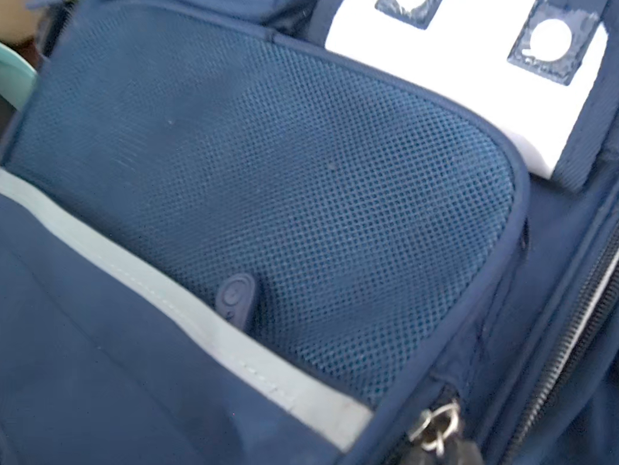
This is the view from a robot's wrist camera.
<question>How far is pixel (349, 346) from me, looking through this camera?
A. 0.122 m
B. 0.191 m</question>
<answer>A</answer>
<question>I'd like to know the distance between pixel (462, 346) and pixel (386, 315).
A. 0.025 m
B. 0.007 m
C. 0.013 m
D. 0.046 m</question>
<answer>A</answer>
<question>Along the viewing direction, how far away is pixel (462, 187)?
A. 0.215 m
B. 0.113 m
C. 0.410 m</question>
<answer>B</answer>
